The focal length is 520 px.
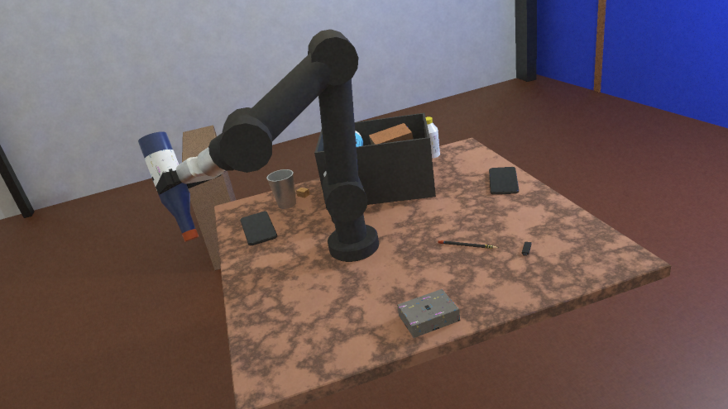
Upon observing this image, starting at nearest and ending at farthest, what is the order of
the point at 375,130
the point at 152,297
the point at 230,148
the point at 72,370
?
1. the point at 230,148
2. the point at 375,130
3. the point at 72,370
4. the point at 152,297

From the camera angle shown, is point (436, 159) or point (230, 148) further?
point (436, 159)

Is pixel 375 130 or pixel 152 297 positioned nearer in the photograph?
pixel 375 130

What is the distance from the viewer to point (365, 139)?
154.5 centimetres

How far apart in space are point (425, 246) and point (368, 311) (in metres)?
0.244

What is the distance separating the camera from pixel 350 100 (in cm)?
106.3

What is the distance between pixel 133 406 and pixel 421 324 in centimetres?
125.5

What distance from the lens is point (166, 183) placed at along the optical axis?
1.004 meters

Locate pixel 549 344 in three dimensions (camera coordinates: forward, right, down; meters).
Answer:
(1.696, 0.601, 0.453)

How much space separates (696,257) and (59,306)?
264.0 cm

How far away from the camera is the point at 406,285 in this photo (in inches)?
42.91

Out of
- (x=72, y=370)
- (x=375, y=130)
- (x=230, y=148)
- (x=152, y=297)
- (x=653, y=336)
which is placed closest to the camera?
(x=230, y=148)

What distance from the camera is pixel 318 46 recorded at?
97.9 centimetres

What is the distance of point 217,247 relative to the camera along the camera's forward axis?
234.4 centimetres

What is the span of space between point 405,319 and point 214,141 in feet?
1.576

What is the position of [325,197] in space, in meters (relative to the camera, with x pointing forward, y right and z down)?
(1.147, -0.084, -0.016)

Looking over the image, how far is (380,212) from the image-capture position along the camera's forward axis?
54.30 inches

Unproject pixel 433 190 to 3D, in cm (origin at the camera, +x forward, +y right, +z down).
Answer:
(140.2, 18.5, -3.8)

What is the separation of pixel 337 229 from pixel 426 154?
1.077 ft

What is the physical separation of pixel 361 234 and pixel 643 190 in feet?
5.926

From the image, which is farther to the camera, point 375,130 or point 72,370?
point 72,370

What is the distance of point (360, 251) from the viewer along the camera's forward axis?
3.881 feet

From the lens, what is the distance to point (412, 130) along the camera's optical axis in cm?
152.7
